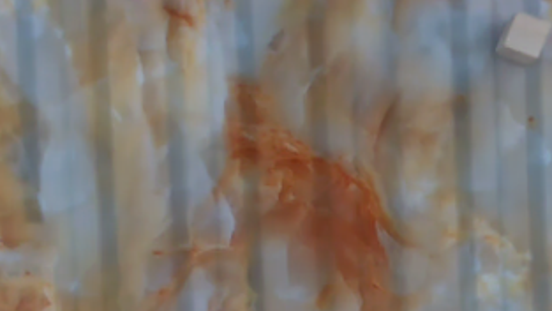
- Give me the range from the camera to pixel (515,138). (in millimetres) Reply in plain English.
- Along the camera's viewing axis, pixel (515,138) is 441 millimetres out.
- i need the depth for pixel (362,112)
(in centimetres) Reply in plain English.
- Looking through the camera, pixel (362,112) is about 44.6 centimetres away.
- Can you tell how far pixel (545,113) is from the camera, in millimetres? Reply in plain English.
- Pixel (545,113) sits 441 millimetres from the camera.
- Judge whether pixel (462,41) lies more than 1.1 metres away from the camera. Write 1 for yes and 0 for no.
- 0
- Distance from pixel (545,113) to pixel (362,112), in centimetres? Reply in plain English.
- Taking depth into account, pixel (362,112) and pixel (545,113) are 10.3 centimetres apart.
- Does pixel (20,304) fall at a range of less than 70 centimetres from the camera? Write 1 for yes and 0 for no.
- 1
